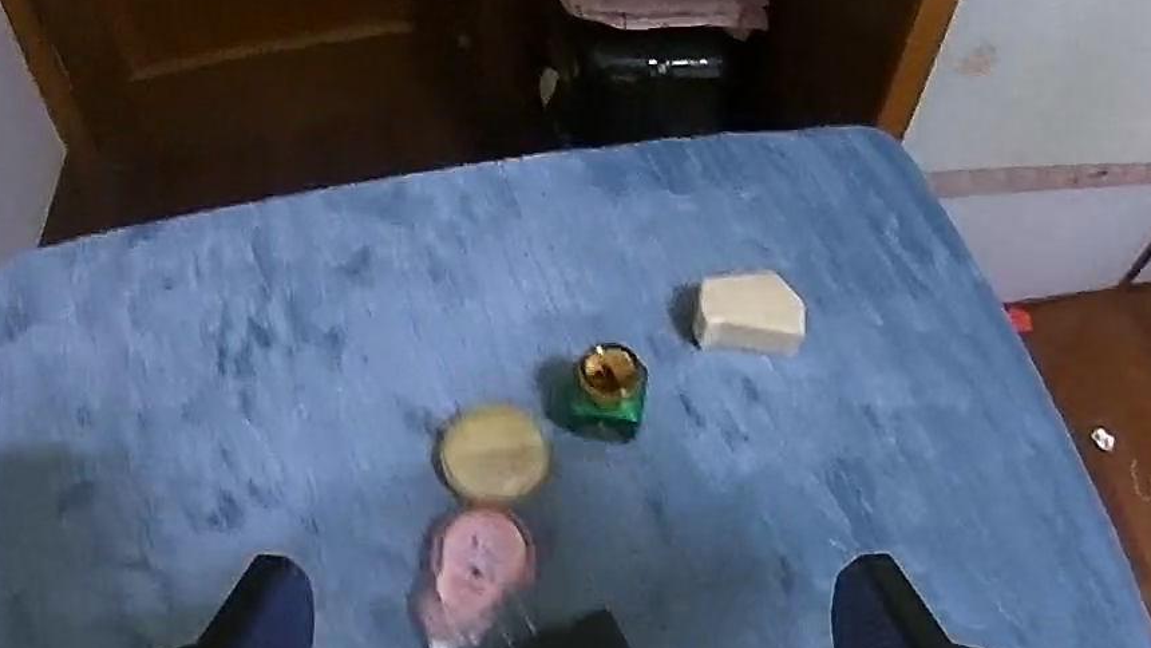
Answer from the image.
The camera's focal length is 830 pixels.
Input: If the robot turns its camera a little to the left, does the cream block at (751, 313) move toward the middle of the view?
Output: no
Input: Placing cropped thumbnails of the pink correction-tape dispenser and the cream block at (751, 313) side by side in their original left-to-right order, which would be at the right end, the cream block at (751, 313) or the pink correction-tape dispenser?
Output: the cream block
Input: In top-left-origin pixel coordinates, would checking whether the y of the gold cap at (598, 391) exceeds the y of the pink correction-tape dispenser return true?
Output: no
